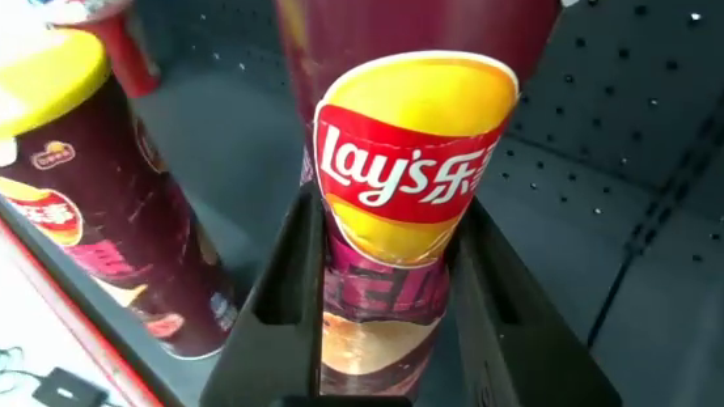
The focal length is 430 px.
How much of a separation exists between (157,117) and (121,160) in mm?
377

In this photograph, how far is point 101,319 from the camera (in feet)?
1.097

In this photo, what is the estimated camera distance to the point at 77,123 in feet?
0.542

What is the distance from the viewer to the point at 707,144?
25.4cm

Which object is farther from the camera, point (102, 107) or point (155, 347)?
point (155, 347)

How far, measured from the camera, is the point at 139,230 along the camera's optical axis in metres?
0.210

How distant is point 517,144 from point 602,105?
74mm

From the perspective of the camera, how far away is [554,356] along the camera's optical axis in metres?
0.074

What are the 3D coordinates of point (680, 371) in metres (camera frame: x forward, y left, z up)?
(0.280, -0.209, -0.110)

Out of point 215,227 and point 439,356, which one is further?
point 215,227

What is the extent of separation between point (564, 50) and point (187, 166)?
368 mm

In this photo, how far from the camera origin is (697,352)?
286mm

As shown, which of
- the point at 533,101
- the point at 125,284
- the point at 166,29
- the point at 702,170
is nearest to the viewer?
the point at 125,284

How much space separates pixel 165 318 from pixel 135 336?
8.6cm

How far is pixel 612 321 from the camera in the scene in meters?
0.307

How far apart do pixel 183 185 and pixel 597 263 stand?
0.386 meters

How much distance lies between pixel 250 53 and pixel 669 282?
47.4 centimetres

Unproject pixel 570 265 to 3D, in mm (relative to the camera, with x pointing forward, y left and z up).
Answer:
(340, -165, -49)

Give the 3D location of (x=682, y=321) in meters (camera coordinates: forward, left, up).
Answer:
(0.303, -0.227, -0.084)

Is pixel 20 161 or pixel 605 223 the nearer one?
pixel 20 161

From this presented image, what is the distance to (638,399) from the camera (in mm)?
270

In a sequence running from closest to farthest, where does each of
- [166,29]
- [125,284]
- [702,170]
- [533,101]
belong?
[125,284], [702,170], [533,101], [166,29]

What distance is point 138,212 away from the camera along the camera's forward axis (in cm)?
20.6
